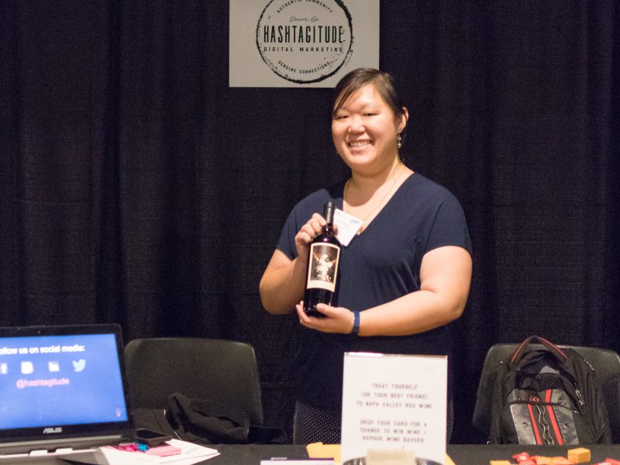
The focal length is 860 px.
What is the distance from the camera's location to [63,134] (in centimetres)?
339

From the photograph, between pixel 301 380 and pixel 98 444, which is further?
pixel 301 380

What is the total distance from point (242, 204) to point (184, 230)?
26cm

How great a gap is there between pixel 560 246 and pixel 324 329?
1492mm

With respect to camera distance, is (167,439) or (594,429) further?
(594,429)

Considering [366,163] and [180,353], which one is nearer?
[366,163]

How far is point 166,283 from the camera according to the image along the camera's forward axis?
3.44 m

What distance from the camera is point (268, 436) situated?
255 cm

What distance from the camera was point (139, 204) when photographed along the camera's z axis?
11.2ft

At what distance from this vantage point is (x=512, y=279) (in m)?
3.38

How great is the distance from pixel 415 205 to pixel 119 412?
0.98m

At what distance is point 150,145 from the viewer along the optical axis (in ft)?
11.1

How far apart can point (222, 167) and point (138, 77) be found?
48 cm

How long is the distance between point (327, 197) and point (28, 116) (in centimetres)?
148

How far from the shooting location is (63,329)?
1980 mm

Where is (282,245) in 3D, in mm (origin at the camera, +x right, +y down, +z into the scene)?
(-82, 38, 2538)

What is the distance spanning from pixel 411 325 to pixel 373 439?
0.76 metres

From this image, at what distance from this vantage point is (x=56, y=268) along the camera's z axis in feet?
11.1

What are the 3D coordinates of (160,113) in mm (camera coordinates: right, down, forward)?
(-593, -473, 3390)

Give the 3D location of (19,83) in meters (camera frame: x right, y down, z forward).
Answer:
(-1.16, -0.60, 3.39)

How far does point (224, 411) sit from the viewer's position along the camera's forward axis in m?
2.51

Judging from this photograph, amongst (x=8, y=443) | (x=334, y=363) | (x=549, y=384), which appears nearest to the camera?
(x=8, y=443)

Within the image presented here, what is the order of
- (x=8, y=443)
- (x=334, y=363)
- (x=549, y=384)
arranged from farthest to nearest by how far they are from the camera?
(x=549, y=384) > (x=334, y=363) > (x=8, y=443)
